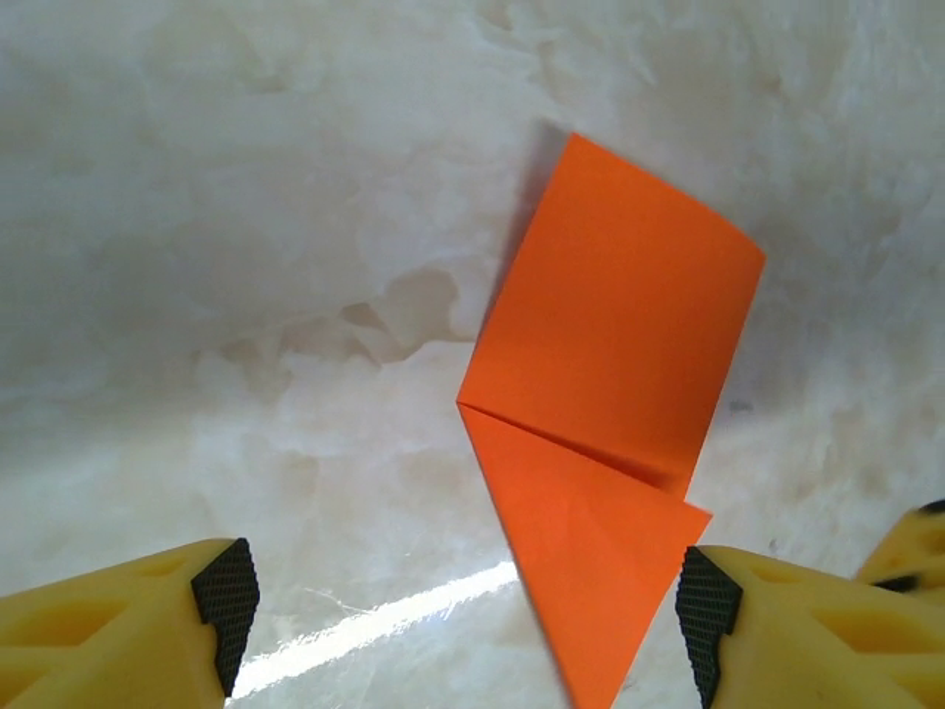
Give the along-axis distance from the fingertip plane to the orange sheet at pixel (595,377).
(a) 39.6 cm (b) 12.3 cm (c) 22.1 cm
b

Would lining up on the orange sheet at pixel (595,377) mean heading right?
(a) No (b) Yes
b

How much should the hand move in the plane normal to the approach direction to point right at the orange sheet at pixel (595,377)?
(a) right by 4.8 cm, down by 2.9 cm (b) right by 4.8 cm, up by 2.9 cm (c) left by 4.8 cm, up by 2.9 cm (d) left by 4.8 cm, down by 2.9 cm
a

